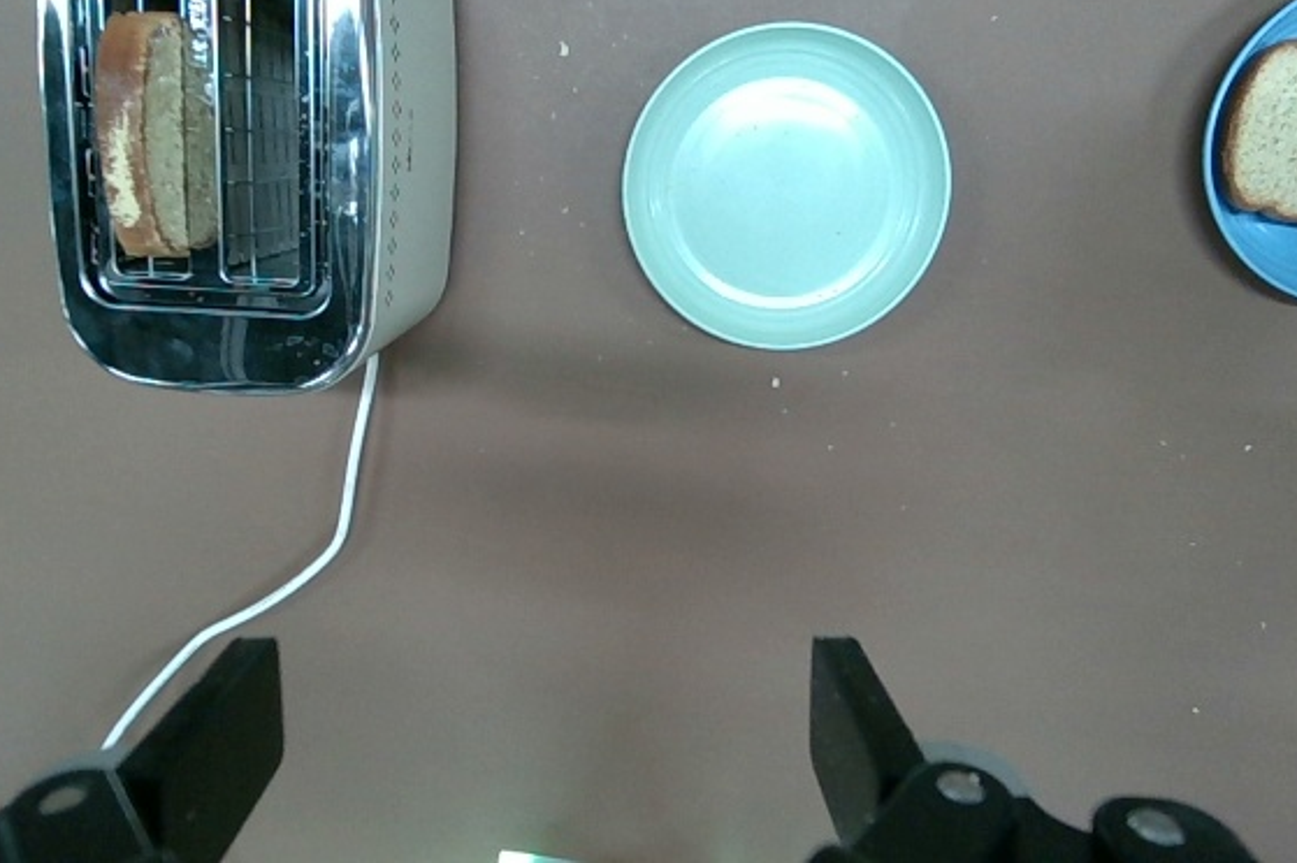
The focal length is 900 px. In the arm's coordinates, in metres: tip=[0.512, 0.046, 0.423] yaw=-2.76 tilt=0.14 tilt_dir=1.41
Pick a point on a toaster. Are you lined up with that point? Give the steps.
Toaster: at (312, 5)
Spot straight below the gripper: (638, 273)
Gap right in the picture: about -0.133 m
Gap up in the picture: about 0.149 m
Picture right, in the arm's axes = (cos(yaw), sin(yaw)) = (cos(-2.76), sin(-2.76)) = (-0.928, -0.372)
Picture up, in the arm's axes = (-sin(yaw), cos(yaw)) = (0.372, -0.928)
Move = gap right * picture right + gap up * picture up = -0.133 * (-0.928, -0.372) + 0.149 * (0.372, -0.928) = (0.179, -0.089) m
Target = tip + move = (0.512, 0.046) + (0.179, -0.089) = (0.691, -0.043) m
Distance to move = sqrt(0.179^2 + (-0.089)^2) = 0.200 m
Lined up (within 0.02 m)? 0.200 >= 0.02, so no
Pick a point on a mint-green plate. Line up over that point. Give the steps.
Mint-green plate: at (787, 165)
Spot straight below the gripper: (638, 273)
Gap right in the picture: about 0.095 m
Gap up in the picture: about 0.067 m
Picture right, in the arm's axes = (cos(yaw), sin(yaw)) = (cos(-2.76), sin(-2.76)) = (-0.928, -0.372)
Picture up, in the arm's axes = (-sin(yaw), cos(yaw)) = (0.372, -0.928)
Move = gap right * picture right + gap up * picture up = 0.095 * (-0.928, -0.372) + 0.067 * (0.372, -0.928) = (-0.063, -0.098) m
Target = tip + move = (0.512, 0.046) + (-0.063, -0.098) = (0.449, -0.052) m
Distance to move = sqrt((-0.063)^2 + (-0.098)^2) = 0.117 m
Lined up before the move (within 0.02 m)? 0.117 >= 0.02, so no
